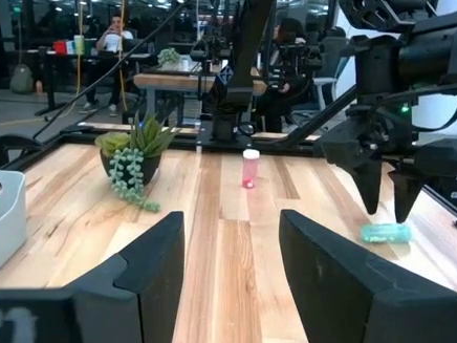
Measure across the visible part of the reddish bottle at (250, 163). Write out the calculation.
Real size ≈ 6.7 cm
Edge pixels: (249, 188), (251, 149)
Size in the image = sqrt((251 - 249)^2 + (188 - 149)^2) = 39 px
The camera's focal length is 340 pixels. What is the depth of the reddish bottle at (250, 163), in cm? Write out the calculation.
Depth = focal length * real size / size in the image = 340 * 6.7 / 39 = 58.4 cm
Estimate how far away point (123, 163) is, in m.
0.531
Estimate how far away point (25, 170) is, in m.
0.620
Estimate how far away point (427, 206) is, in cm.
54.7
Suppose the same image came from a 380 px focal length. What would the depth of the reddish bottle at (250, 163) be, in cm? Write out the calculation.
Depth = focal length * real size / size in the image = 380 * 6.7 / 39 = 65.3 cm
